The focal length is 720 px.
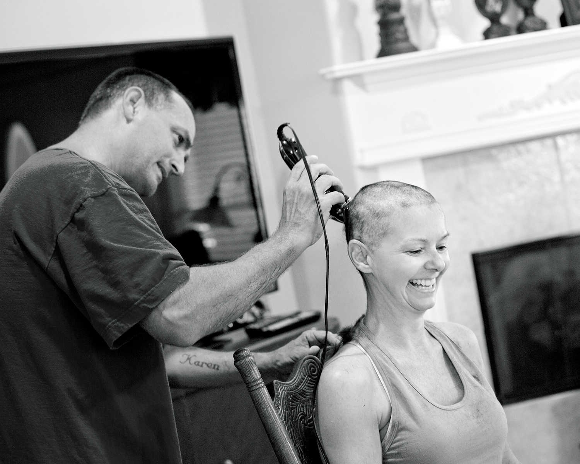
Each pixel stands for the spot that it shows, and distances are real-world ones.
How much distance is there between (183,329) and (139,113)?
1.69ft

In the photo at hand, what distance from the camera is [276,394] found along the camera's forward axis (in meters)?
1.26

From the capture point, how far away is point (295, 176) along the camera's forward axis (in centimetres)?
126

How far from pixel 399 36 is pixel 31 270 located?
1.98 metres

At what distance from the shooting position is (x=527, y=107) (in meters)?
2.91

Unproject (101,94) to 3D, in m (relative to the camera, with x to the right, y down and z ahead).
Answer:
(-0.38, -0.28, 1.47)

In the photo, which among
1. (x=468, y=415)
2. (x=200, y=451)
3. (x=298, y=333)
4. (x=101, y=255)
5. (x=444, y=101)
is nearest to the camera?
(x=101, y=255)

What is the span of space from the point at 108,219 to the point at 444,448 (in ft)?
2.28

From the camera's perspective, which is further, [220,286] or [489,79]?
[489,79]

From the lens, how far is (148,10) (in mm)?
2828

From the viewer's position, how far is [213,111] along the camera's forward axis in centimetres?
264

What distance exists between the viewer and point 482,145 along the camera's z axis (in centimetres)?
288

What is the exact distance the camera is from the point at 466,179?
117 inches

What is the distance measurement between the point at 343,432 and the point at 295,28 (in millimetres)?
2060

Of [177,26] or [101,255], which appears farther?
[177,26]

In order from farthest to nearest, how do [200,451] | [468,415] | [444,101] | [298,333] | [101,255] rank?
[444,101]
[298,333]
[200,451]
[468,415]
[101,255]

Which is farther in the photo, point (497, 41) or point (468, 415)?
point (497, 41)

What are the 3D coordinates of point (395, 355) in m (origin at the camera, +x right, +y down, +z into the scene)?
(0.20, 0.24, 1.38)

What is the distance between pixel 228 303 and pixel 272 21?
82.5 inches

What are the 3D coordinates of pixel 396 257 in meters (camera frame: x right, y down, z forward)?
(0.20, 0.05, 1.38)

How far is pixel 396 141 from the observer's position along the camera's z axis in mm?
2832

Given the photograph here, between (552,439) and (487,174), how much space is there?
1.16m

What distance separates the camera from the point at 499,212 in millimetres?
2998
